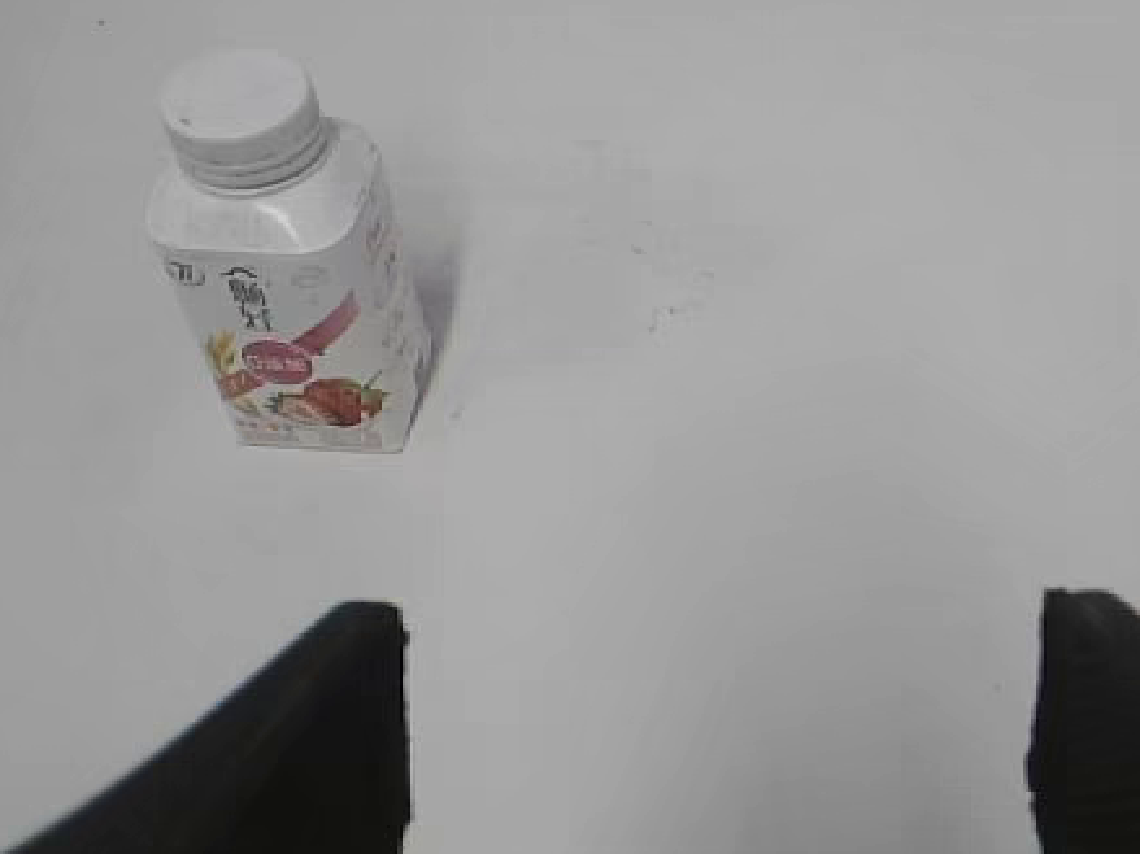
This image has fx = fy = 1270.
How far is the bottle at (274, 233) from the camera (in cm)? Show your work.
True span: about 12.6 cm
Edge pixels: (226, 53), (333, 449)
Apparent span = sqrt((333 - 226)^2 + (449 - 53)^2) = 410 px
Depth = focal length * true span / apparent span = 1270 * 12.6 / 410 = 39.0 cm
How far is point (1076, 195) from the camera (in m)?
0.497
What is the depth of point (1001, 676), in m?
0.374
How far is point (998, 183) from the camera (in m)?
0.500
